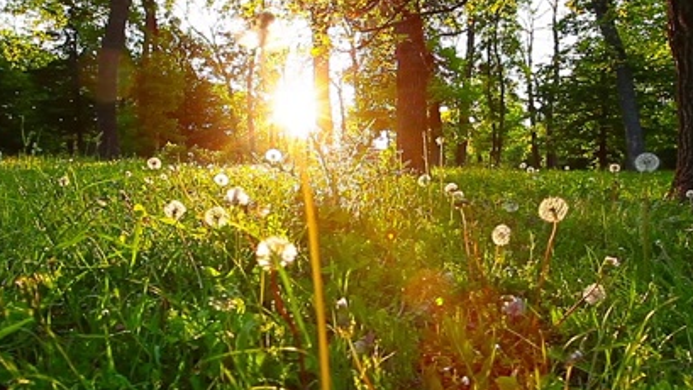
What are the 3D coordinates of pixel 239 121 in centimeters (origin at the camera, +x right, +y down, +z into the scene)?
(-852, -590, 4538)

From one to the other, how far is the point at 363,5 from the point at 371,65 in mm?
10492

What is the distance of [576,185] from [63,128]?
36.3m

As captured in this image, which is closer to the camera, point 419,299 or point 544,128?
point 419,299

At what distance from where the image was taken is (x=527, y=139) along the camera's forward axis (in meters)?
40.5

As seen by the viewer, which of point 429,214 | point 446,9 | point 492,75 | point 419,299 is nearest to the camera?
point 419,299

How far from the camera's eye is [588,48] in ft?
101

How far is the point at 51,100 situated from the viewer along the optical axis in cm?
3533

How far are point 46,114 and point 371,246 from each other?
37.9 metres

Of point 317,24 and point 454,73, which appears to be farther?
point 454,73

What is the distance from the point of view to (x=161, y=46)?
33.7 m

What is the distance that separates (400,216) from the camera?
367 cm

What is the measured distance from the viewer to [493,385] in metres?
1.64

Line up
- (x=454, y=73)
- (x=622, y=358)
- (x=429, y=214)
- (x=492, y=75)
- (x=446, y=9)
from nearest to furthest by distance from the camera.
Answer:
(x=622, y=358), (x=429, y=214), (x=446, y=9), (x=454, y=73), (x=492, y=75)

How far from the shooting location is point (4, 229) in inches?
100

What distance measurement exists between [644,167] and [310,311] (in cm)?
183

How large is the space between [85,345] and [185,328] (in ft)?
0.90

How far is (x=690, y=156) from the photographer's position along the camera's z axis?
5463mm

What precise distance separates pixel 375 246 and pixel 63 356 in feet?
5.85

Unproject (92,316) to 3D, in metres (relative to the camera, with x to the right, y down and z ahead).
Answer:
(-0.82, 0.39, 1.83)

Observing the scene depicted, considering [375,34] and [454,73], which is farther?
[454,73]

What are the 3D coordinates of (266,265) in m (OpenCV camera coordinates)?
(-0.21, 0.19, 1.50)

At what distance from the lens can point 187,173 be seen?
5.55m
